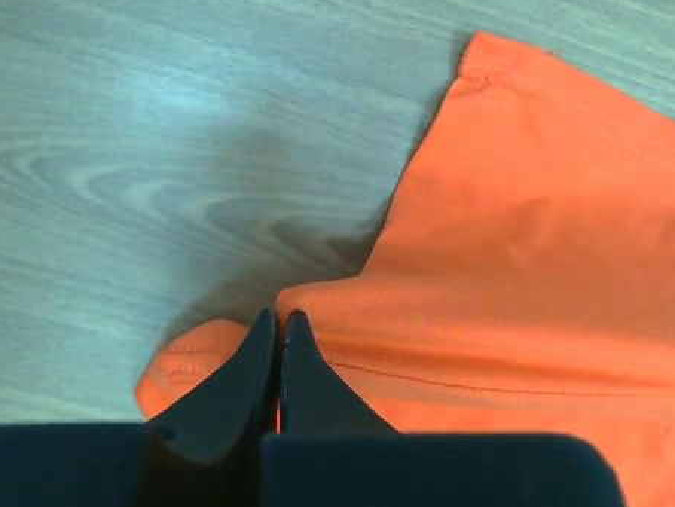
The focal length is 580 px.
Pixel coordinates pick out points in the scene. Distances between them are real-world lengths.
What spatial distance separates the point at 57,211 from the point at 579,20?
21.5 centimetres

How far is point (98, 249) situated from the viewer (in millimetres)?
218

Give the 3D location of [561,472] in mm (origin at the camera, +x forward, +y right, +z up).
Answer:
(33, 13, -12)

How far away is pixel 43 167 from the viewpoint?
21.0 cm

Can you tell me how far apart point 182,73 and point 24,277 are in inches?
3.86

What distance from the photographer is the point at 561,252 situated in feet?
0.798

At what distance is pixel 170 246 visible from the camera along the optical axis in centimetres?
22.2

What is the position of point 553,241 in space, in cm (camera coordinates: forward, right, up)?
(24.3, 8.8, 0.5)

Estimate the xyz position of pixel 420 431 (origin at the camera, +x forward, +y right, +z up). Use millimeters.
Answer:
(246, 34, -75)

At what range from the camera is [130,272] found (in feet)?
0.728

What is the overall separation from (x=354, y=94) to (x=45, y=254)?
0.436ft

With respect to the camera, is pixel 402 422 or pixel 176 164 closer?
pixel 176 164

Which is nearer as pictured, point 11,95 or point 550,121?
point 11,95

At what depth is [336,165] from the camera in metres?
0.227

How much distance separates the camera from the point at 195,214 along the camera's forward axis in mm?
222

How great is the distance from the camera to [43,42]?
202mm

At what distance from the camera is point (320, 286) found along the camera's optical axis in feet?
0.712

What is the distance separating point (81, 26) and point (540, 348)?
0.685ft

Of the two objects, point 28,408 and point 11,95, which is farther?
point 28,408

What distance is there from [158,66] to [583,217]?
0.179 m

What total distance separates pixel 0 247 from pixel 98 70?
0.250 ft
